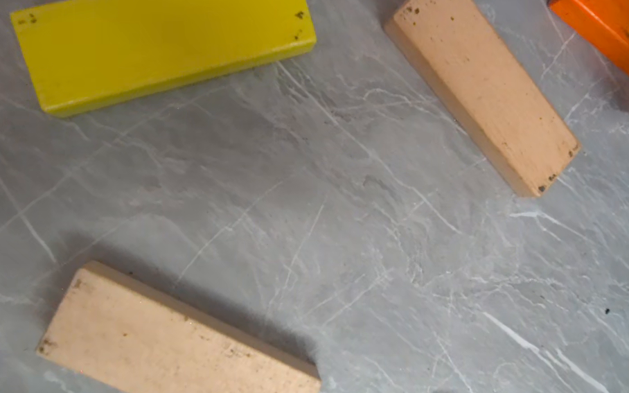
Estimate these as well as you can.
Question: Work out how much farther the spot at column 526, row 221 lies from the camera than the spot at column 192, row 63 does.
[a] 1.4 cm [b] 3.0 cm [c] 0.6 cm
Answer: [b] 3.0 cm

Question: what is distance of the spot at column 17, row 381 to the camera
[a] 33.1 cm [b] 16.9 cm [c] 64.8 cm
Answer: [b] 16.9 cm

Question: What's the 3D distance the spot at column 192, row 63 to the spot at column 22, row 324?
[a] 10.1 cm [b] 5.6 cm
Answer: [a] 10.1 cm

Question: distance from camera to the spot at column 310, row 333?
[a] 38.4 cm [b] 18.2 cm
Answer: [b] 18.2 cm

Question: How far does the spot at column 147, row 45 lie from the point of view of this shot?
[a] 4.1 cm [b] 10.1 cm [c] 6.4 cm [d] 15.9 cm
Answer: [d] 15.9 cm

